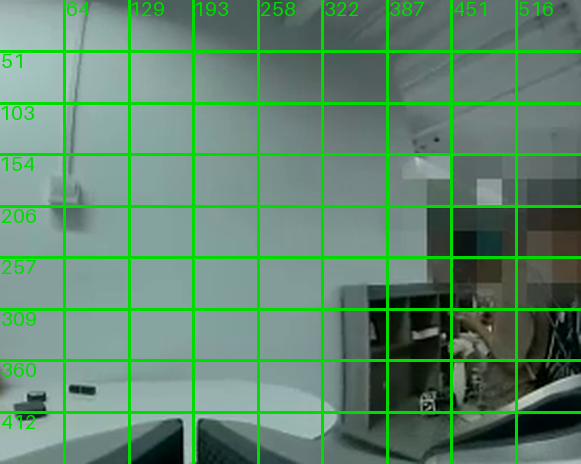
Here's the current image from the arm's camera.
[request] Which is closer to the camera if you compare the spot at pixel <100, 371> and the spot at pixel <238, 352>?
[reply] the spot at pixel <100, 371>
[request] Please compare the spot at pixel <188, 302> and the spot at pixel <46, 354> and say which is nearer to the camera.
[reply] the spot at pixel <46, 354>
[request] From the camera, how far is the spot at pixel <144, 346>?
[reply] 0.63 metres
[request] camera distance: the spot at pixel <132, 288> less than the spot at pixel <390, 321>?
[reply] yes
